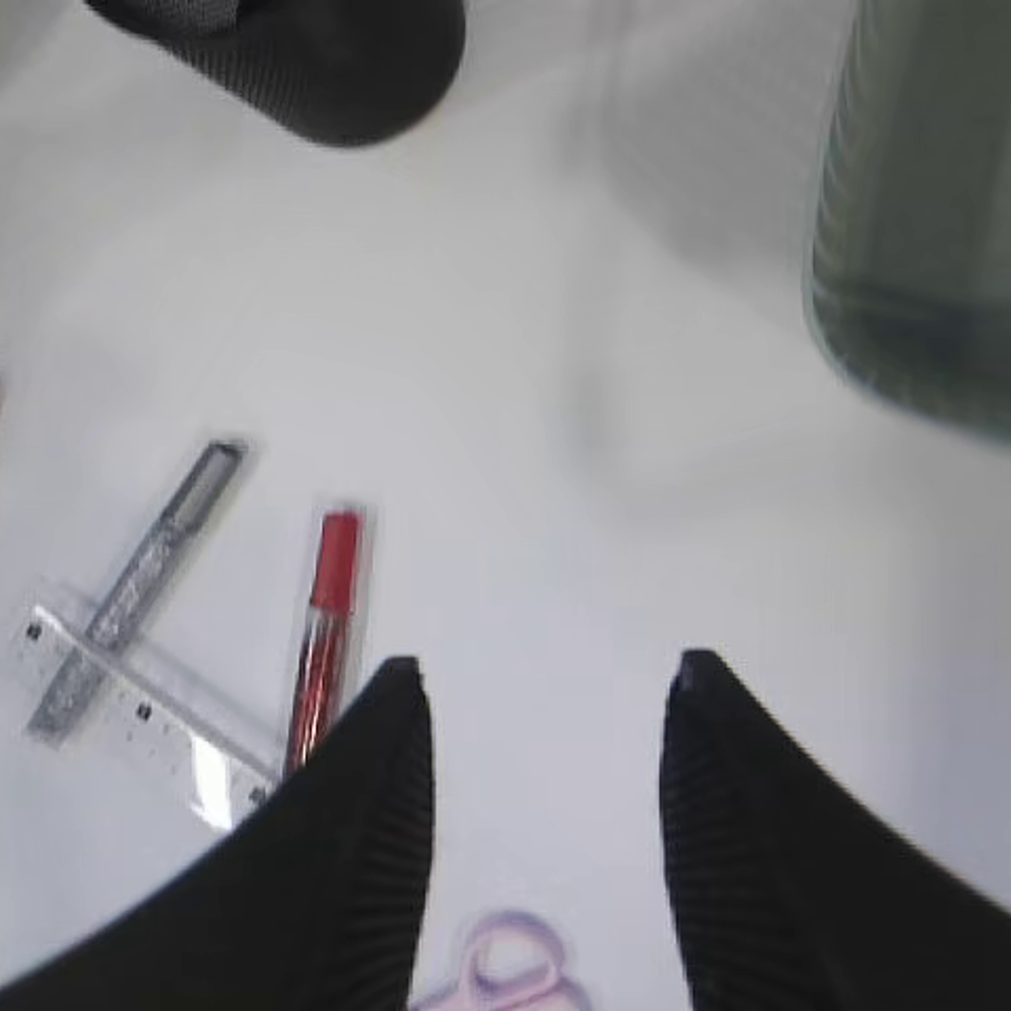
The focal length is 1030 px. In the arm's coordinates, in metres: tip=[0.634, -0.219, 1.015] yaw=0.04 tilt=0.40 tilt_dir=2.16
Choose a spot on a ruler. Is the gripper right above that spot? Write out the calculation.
Ruler: pixel (144, 706)
Going straight down, the gripper lands at: (673, 487)
Offset right in the image ~ -0.188 m
Offset up in the image ~ -0.083 m
Image right, in the arm's axes = (cos(yaw), sin(yaw)) = (cos(0.04), sin(0.04)) = (0.999, 0.040)
Image up, in the arm's axes = (-sin(yaw), cos(yaw)) = (-0.040, 0.999)
Move = offset right * image right + offset up * image up = -0.188 * (0.999, 0.040) + (-0.083) * (-0.040, 0.999) = (-0.184, -0.090) m
Goal = tip + move = (0.634, -0.219) + (-0.184, -0.090) = (0.450, -0.309) m
Distance to move = sqrt((-0.184)**2 + (-0.090)**2) = 0.205 m
Lined up (within 0.02 m)? 0.205 >= 0.02, so no
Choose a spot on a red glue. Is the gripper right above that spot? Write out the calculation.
Red glue: pixel (323, 635)
Going straight down, the gripper lands at: (673, 487)
Offset right in the image ~ -0.117 m
Offset up in the image ~ -0.051 m
Image right, in the arm's axes = (cos(yaw), sin(yaw)) = (cos(0.04), sin(0.04)) = (0.999, 0.040)
Image up, in the arm's axes = (-sin(yaw), cos(yaw)) = (-0.040, 0.999)
Move = offset right * image right + offset up * image up = -0.117 * (0.999, 0.040) + (-0.051) * (-0.040, 0.999) = (-0.115, -0.056) m
Goal = tip + move = (0.634, -0.219) + (-0.115, -0.056) = (0.519, -0.275) m
Distance to move = sqrt((-0.115)**2 + (-0.056)**2) = 0.128 m
Lined up (within 0.02 m)? 0.128 >= 0.02, so no
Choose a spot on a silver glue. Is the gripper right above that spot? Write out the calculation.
Silver glue: pixel (159, 580)
Going straight down, the gripper lands at: (673, 487)
Offset right in the image ~ -0.179 m
Offset up in the image ~ -0.036 m
Image right, in the arm's axes = (cos(yaw), sin(yaw)) = (cos(0.04), sin(0.04)) = (0.999, 0.040)
Image up, in the arm's axes = (-sin(yaw), cos(yaw)) = (-0.040, 0.999)
Move = offset right * image right + offset up * image up = -0.179 * (0.999, 0.040) + (-0.036) * (-0.040, 0.999) = (-0.177, -0.043) m
Goal = tip + move = (0.634, -0.219) + (-0.177, -0.043) = (0.457, -0.262) m
Distance to move = sqrt((-0.177)**2 + (-0.043)**2) = 0.182 m
Lined up (within 0.02 m)? 0.182 >= 0.02, so no
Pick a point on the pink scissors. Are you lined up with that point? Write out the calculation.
Pink scissors: pixel (504, 967)
Going straight down, the gripper lands at: (673, 487)
Offset right in the image ~ -0.055 m
Offset up in the image ~ -0.163 m
Image right, in the arm's axes = (cos(yaw), sin(yaw)) = (cos(0.04), sin(0.04)) = (0.999, 0.040)
Image up, in the arm's axes = (-sin(yaw), cos(yaw)) = (-0.040, 0.999)
Move = offset right * image right + offset up * image up = -0.055 * (0.999, 0.040) + (-0.163) * (-0.040, 0.999) = (-0.048, -0.165) m
Goal = tip + move = (0.634, -0.219) + (-0.048, -0.165) = (0.586, -0.384) m
Distance to move = sqrt((-0.048)**2 + (-0.165)**2) = 0.172 m
Lined up (within 0.02 m)? 0.172 >= 0.02, so no
